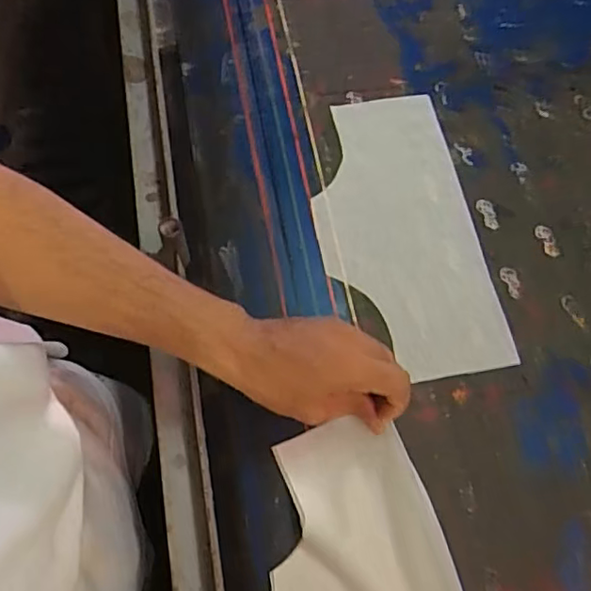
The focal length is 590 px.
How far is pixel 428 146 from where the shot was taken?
607 mm

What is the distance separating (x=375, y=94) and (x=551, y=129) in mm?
191

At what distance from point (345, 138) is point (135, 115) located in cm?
22.9

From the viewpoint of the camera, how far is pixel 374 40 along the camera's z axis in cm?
65.6

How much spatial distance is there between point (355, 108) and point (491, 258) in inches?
8.40

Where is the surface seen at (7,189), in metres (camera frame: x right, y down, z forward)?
(-0.185, -0.068, 0.378)

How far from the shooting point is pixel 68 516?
39.8 centimetres

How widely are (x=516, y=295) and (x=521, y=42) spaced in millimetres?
310

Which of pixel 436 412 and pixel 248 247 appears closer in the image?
pixel 436 412

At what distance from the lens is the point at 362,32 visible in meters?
0.660

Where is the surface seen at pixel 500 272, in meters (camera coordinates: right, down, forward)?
(0.194, -0.022, 0.558)

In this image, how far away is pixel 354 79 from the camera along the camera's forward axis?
63.8cm

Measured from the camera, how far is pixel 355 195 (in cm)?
58.5

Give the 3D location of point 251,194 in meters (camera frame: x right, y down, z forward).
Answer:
(-0.044, -0.101, 0.585)

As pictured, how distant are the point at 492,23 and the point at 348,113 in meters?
0.211

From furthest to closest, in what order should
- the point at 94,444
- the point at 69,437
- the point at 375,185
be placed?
1. the point at 375,185
2. the point at 94,444
3. the point at 69,437

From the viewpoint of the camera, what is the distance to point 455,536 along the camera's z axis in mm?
469

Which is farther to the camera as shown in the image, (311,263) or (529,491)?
(311,263)

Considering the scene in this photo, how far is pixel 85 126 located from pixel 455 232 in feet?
6.426

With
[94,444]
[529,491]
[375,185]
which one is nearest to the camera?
[529,491]

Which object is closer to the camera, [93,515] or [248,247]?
[93,515]

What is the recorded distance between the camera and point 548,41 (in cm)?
66.5

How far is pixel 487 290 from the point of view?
54.4 cm
